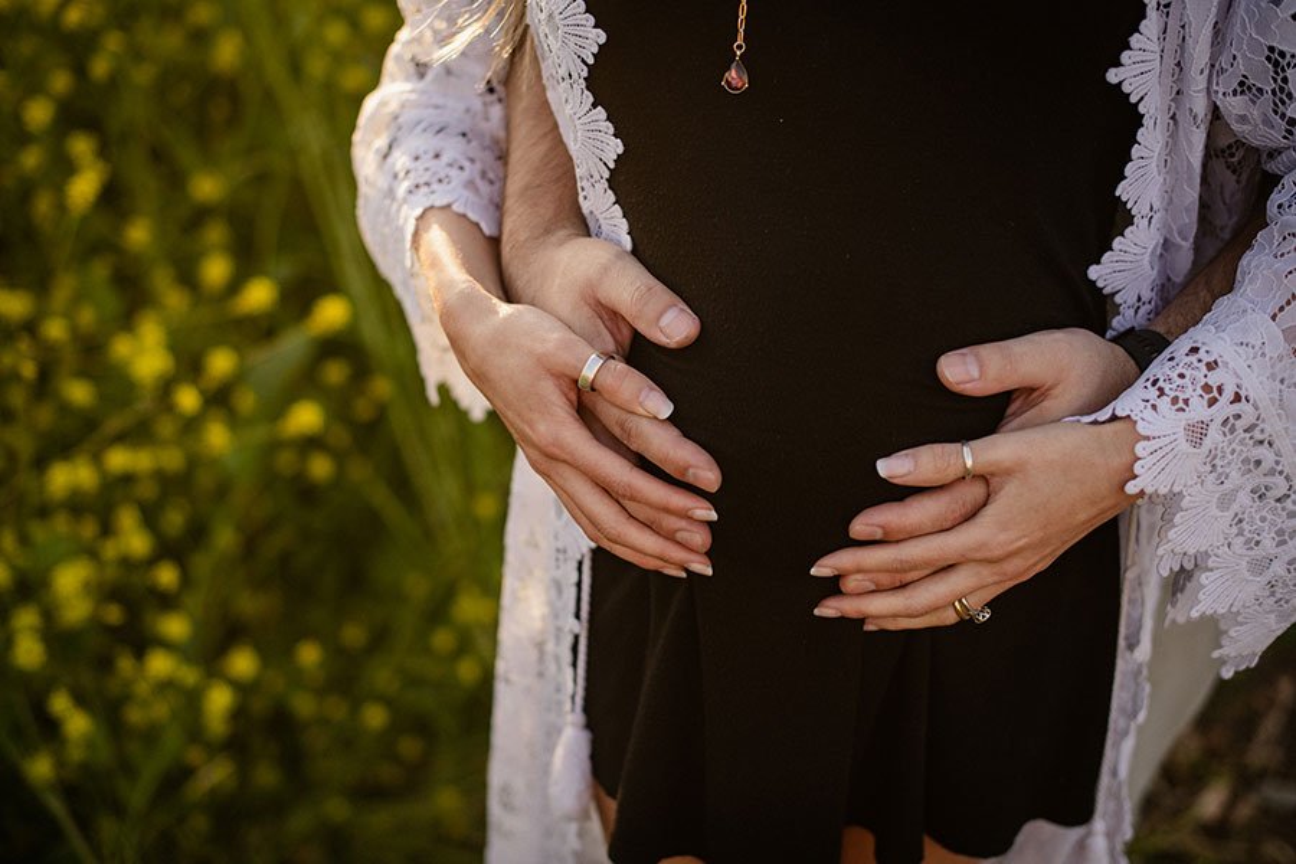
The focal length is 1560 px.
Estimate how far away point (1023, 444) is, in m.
0.68
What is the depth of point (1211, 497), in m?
0.70
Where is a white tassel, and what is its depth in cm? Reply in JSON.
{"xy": [575, 726], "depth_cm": 86.0}
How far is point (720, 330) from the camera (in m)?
0.71
